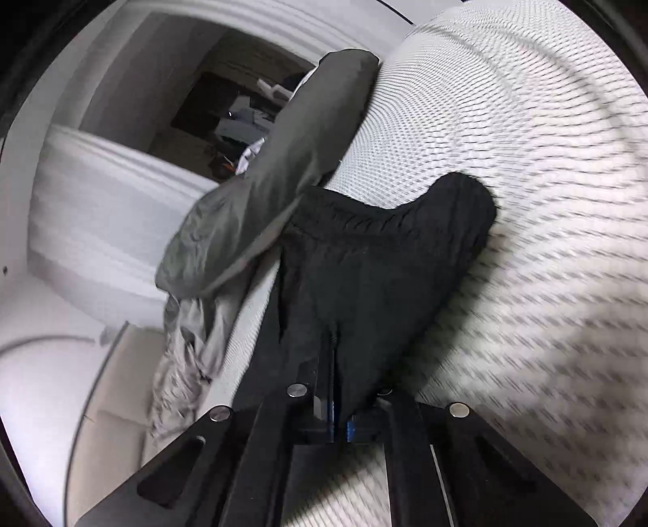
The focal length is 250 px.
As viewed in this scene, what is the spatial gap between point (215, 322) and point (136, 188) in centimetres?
150.0

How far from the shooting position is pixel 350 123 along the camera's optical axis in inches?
17.33

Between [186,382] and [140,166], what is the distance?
5.170 ft

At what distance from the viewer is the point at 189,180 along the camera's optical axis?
1.50 m

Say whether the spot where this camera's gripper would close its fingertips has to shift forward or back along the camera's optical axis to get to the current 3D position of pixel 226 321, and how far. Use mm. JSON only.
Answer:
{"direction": "forward", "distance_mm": 634}

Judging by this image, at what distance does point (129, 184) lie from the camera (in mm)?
1323

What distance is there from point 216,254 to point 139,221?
1.62 m

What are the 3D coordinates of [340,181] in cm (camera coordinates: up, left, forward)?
(15.6, -1.3, 38.2)

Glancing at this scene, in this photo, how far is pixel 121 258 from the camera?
5.009ft

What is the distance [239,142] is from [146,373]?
3.37 metres

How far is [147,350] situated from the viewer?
5.067 feet

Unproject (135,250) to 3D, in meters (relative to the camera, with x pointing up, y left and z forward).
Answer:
(0.221, 1.626, 1.562)

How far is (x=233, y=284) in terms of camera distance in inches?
29.39

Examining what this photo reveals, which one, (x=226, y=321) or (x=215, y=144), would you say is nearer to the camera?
(x=226, y=321)

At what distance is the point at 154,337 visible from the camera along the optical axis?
67.25 inches

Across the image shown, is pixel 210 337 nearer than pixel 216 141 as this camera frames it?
Yes

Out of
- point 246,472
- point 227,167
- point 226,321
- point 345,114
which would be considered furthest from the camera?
point 227,167

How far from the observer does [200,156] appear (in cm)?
307.7

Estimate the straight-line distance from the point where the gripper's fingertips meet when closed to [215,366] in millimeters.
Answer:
811

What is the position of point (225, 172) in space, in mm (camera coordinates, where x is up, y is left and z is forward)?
(1456, 1480, 2978)

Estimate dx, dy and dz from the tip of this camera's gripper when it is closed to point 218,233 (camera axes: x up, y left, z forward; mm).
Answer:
(137, 258, 385)

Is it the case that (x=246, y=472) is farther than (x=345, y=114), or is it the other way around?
(x=345, y=114)

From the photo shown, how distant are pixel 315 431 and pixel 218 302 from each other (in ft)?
2.56

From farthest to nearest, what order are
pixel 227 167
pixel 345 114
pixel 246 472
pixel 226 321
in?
pixel 227 167 → pixel 226 321 → pixel 345 114 → pixel 246 472

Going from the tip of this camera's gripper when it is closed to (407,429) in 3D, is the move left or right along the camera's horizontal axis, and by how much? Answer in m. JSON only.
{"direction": "right", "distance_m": 0.021}

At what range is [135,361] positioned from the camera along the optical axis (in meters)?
1.36

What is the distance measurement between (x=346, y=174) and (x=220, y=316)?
626 mm
